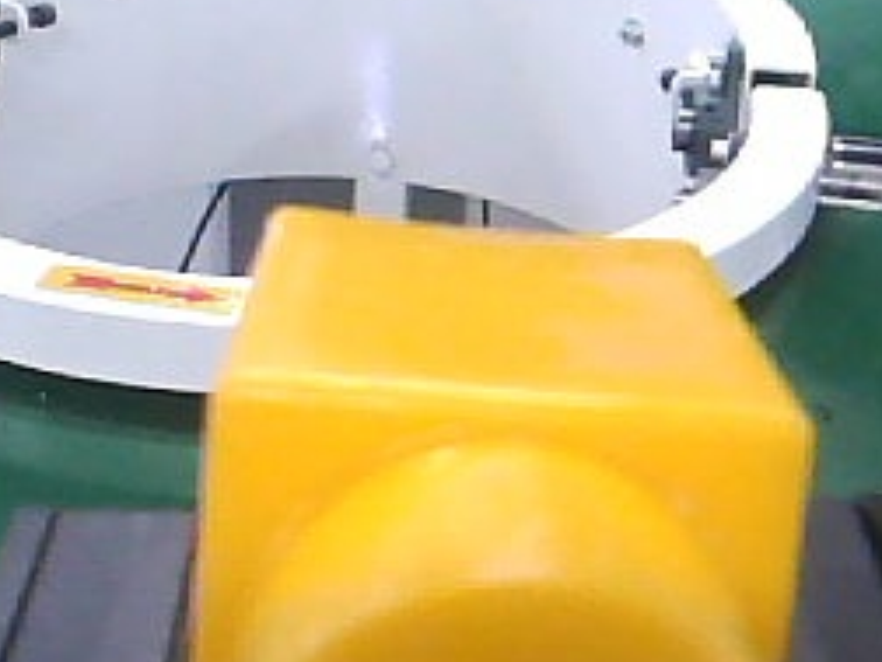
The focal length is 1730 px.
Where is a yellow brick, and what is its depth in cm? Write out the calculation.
Position in the image: (512, 439)
Edges: (190, 635), (789, 635)
Apparent size = 789 - 190 = 599 px
Actual size: about 3.3 cm
Distance from the camera = focal length * actual size / apparent size = 1730 * 3.3 / 599 = 9.5 cm
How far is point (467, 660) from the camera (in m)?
0.082
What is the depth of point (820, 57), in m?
1.091
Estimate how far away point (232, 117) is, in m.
1.268
